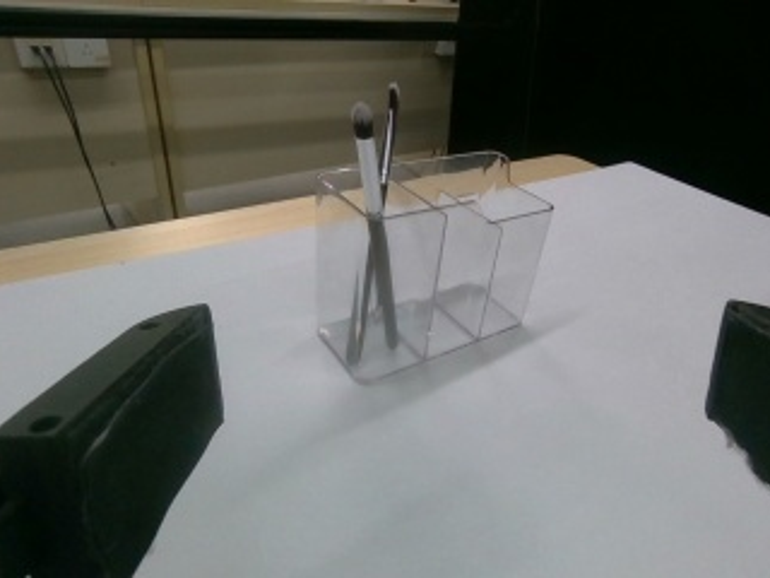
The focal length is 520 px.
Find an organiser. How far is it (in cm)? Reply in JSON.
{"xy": [458, 229], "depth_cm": 26.4}
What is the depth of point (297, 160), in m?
1.67
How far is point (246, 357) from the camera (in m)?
0.30
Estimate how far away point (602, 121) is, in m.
1.32
